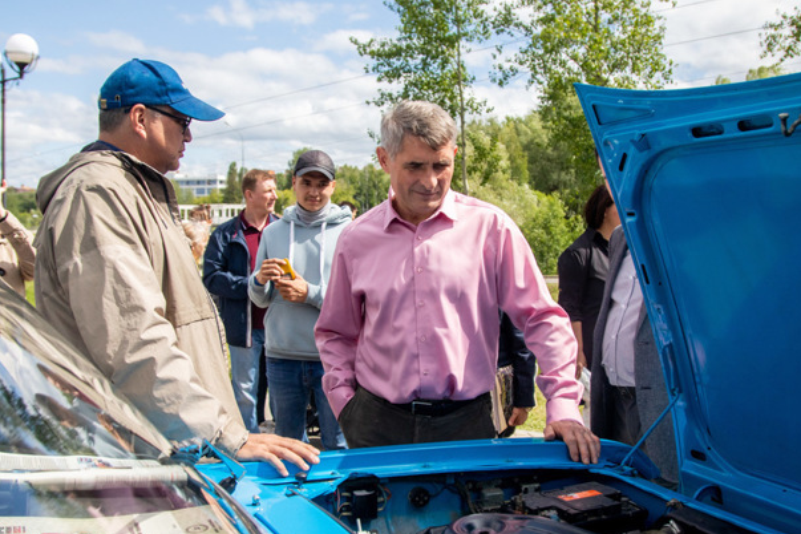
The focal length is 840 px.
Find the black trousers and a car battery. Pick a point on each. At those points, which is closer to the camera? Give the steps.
Black trousers: pixel (409, 425), depth ≈ 203.6 cm
Car battery: pixel (586, 506), depth ≈ 157.0 cm
Comparison: 157.0 < 203.6
Closer: car battery
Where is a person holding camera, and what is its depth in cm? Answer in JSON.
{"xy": [1, 234], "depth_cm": 298.0}
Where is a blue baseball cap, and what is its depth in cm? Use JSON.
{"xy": [153, 90], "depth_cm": 178.2}
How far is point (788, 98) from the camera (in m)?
1.191
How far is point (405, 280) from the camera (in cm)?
202.4
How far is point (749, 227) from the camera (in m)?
1.325
